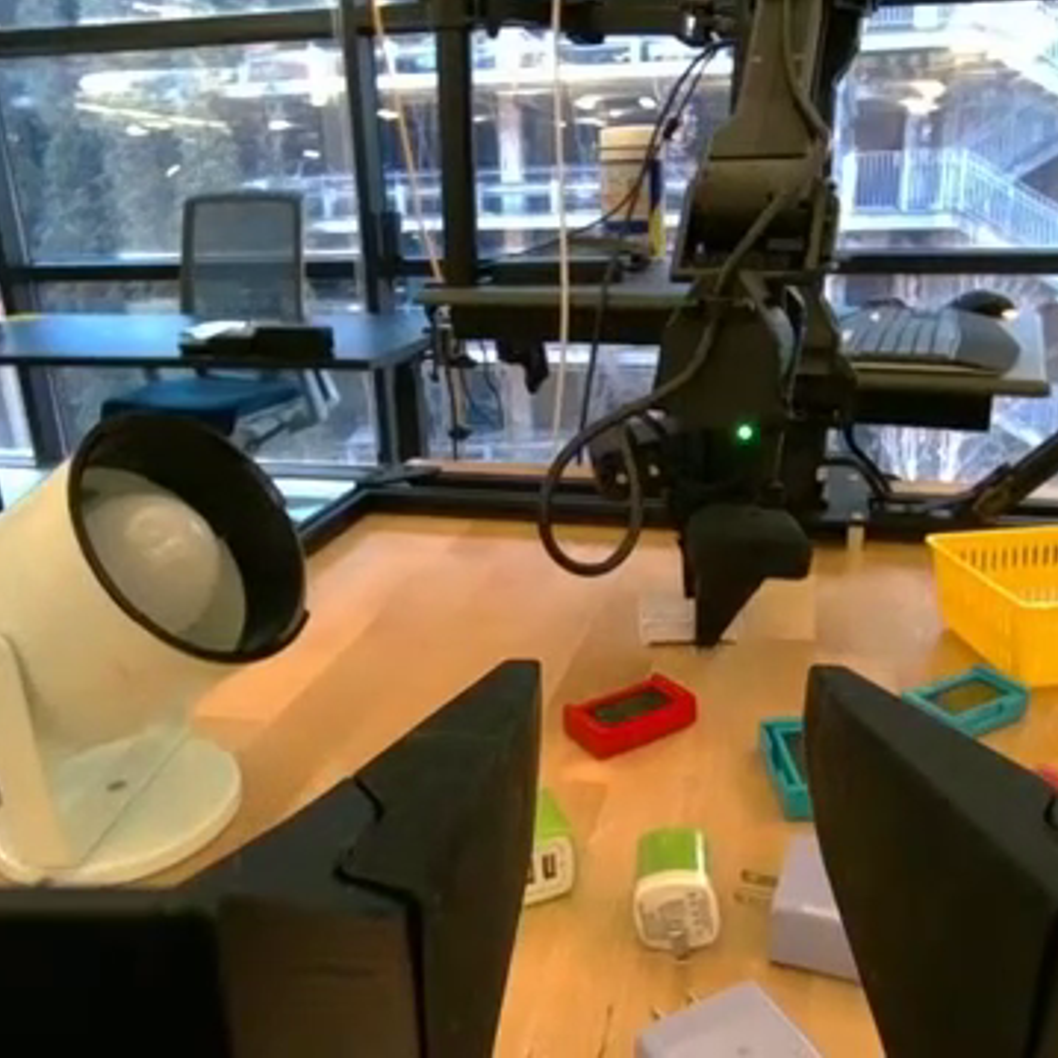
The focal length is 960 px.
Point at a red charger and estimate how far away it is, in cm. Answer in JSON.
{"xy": [614, 723], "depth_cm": 47.8}
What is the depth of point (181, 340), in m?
2.205
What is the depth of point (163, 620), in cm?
37.0
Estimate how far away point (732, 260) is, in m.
0.477
